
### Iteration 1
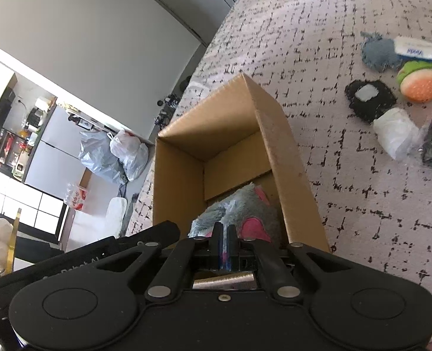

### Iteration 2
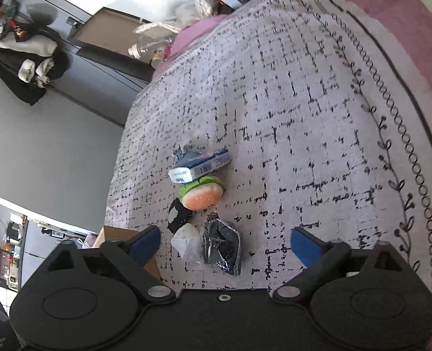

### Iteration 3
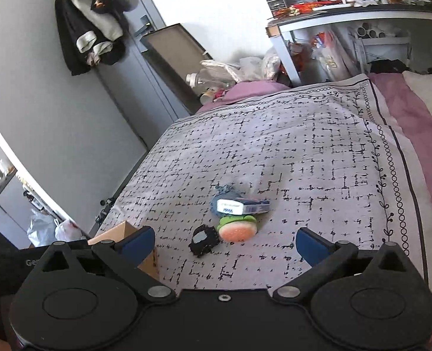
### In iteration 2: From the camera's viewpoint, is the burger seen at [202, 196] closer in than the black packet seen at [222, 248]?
No

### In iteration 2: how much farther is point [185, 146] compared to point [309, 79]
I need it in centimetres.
About 11.8 centimeters

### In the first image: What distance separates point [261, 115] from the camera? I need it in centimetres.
About 19.1 centimeters

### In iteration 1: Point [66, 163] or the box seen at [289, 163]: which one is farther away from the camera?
Point [66, 163]

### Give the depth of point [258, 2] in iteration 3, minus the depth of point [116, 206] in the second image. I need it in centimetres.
26.8 centimeters

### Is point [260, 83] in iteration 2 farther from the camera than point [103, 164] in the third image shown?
No

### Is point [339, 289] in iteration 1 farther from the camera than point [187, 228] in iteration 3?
No

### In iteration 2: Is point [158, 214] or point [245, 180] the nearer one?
Point [245, 180]

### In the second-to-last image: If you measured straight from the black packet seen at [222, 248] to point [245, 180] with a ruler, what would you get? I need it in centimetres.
About 9.4 centimeters

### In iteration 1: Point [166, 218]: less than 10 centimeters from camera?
No

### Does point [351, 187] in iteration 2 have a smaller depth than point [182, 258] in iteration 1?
No

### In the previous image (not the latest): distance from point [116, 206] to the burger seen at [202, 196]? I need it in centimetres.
About 40.3 centimeters

